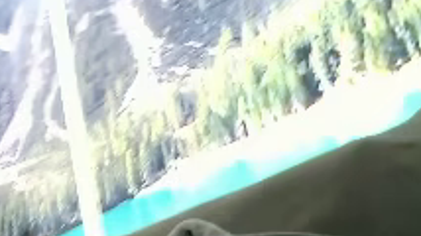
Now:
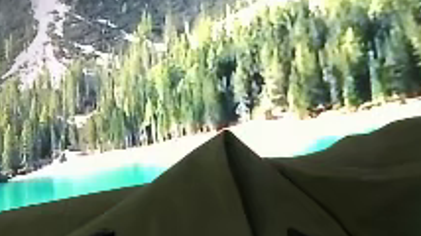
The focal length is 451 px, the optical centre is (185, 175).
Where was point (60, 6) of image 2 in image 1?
[154, 42]
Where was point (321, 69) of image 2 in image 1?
[393, 28]
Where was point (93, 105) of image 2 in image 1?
[193, 116]
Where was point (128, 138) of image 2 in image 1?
[228, 136]
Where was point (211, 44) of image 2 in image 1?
[285, 36]
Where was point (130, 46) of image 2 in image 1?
[216, 58]
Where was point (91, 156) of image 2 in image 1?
[198, 159]
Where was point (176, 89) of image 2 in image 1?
[261, 83]
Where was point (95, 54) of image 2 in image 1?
[187, 73]
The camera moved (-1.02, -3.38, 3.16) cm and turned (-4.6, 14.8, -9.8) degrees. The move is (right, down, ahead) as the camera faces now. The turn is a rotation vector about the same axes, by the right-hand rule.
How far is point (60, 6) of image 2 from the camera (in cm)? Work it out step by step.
Match in image 1: (154, 42)
Lens distortion: small
Corrected for the turn = (154, 42) rotated by (4.6, -14.8, 9.8) degrees = (59, -20)
Disparity in y = -20 - 6 = -26 px
Pixels from centre = -20 - 175 = -195 px
Depth = (focal length * move down - pixels from centre * move ahead) / disparity = (451 * (-3.38) - (-195) * 3.16) / (-26) = (-1524.38 - (-616.2)) / (-26) = -908.18 / (-26) = 34.9 cm
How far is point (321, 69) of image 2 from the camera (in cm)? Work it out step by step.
Match in image 1: (393, 28)
Lens distortion: small
Corrected for the turn = (393, 28) rotated by (4.6, -14.8, 9.8) degrees = (291, 28)
Disparity in y = 28 - 69 = -41 px
Pixels from centre = 28 - 175 = -147 px
Depth = (focal length * move down - pixels from centre * move ahead) / disparity = (451 * (-3.38) - (-147) * 3.16) / (-41) = (-1524.38 - (-464.52)) / (-41) = -1059.86 / (-41) = 25.9 cm
